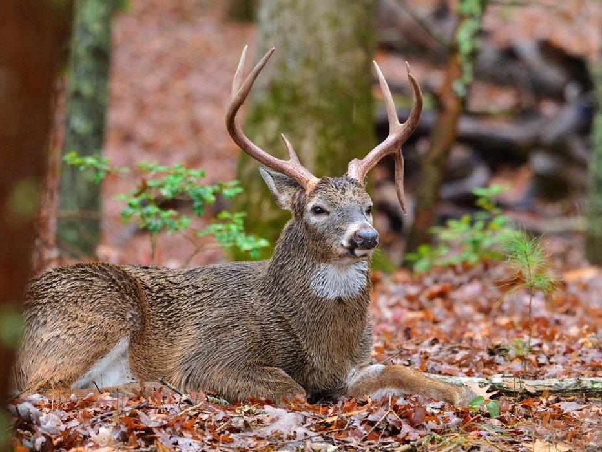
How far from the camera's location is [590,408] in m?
10.4

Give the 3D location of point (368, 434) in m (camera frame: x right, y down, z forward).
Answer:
(0.38, 1.17, 9.45)

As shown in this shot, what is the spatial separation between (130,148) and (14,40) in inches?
1306

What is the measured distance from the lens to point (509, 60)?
34.6m

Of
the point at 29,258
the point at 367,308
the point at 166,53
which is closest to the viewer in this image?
the point at 29,258

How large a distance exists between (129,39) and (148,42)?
545mm

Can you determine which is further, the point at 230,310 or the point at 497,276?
the point at 497,276

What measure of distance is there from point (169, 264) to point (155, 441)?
574 inches

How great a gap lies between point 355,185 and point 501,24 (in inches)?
1379

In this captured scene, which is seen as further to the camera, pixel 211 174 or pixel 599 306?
pixel 211 174

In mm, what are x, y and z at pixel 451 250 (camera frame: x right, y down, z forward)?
(2381, 389, 26768)

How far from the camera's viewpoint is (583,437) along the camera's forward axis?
30.5ft

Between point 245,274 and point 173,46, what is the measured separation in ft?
119

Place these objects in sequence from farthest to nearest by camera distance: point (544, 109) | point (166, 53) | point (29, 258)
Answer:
point (166, 53)
point (544, 109)
point (29, 258)

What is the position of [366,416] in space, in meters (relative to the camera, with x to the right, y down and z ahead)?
(0.39, 1.14, 10.10)

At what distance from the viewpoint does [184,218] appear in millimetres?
15813

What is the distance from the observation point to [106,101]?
74.2ft

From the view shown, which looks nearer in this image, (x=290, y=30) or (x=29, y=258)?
(x=29, y=258)

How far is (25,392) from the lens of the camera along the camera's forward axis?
11455 millimetres

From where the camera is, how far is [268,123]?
20138 mm

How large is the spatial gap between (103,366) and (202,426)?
8.52ft

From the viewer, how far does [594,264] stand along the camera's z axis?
22.0m

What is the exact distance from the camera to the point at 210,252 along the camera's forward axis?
88.1 feet
